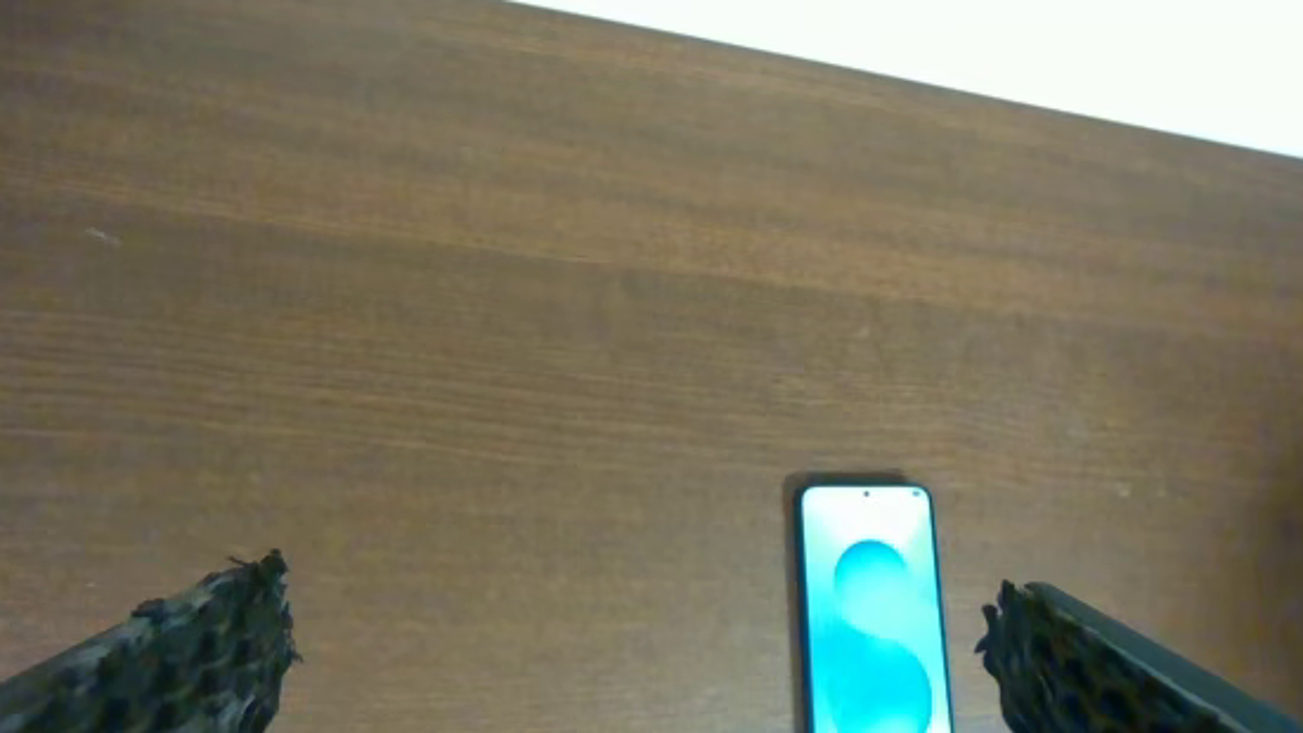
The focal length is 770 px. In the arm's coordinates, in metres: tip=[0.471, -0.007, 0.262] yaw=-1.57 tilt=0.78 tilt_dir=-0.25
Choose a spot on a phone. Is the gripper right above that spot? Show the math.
Phone: pixel (876, 691)
Spot straight below the gripper: (508, 590)
Offset right in the image ≈ 0.179 m
Offset up in the image ≈ -0.047 m
Image right, in the arm's axes = (cos(yaw), sin(yaw)) = (cos(-1.57), sin(-1.57)) = (0.001, -1.000)
Image up, in the arm's axes = (-sin(yaw), cos(yaw)) = (1.000, 0.001)
Move = offset right * image right + offset up * image up = 0.179 * (0.001, -1.000) + (-0.047) * (1.000, 0.001) = (-0.047, -0.179) m
New position = tip + move = (0.471, -0.007) + (-0.047, -0.179) = (0.424, -0.186) m
Distance to move = sqrt((-0.047)^2 + (-0.179)^2) = 0.185 m
Lined up (within 0.02 m)? 0.185 >= 0.02, so no
